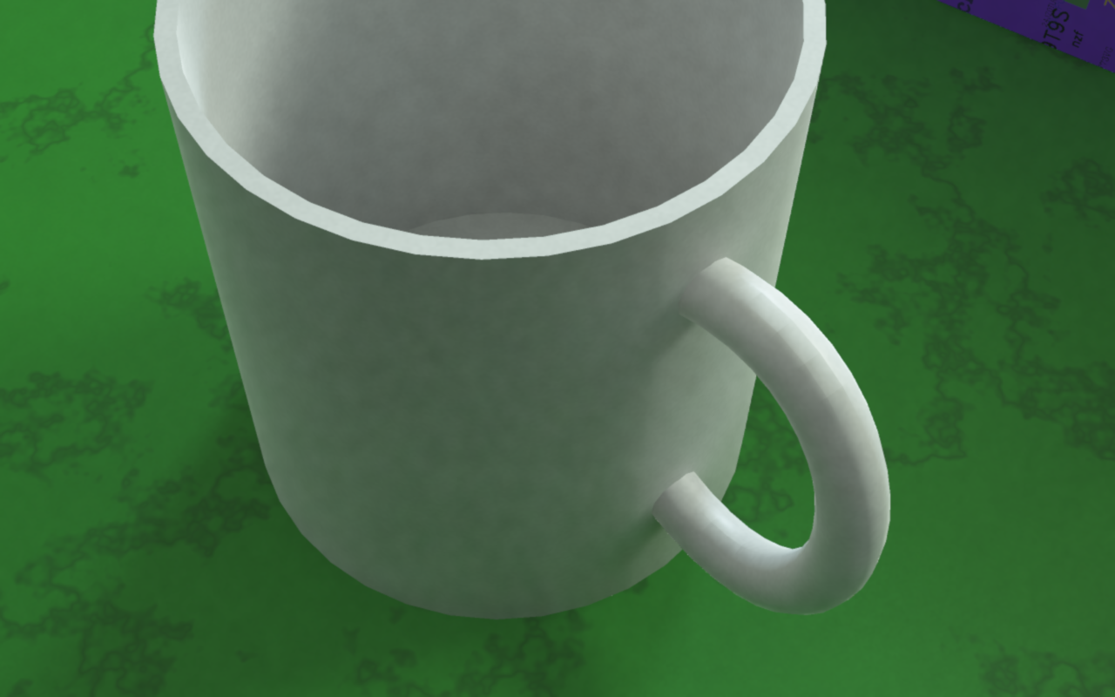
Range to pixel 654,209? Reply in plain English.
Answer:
The estimated depth of pixel 654,209 from the camera is 0.188 m.
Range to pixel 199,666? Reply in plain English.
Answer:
The estimated depth of pixel 199,666 from the camera is 0.256 m.
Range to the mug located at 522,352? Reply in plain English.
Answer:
The estimated depth of the mug located at 522,352 from the camera is 0.199 m.
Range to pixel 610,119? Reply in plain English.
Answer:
The estimated depth of pixel 610,119 from the camera is 0.282 m.
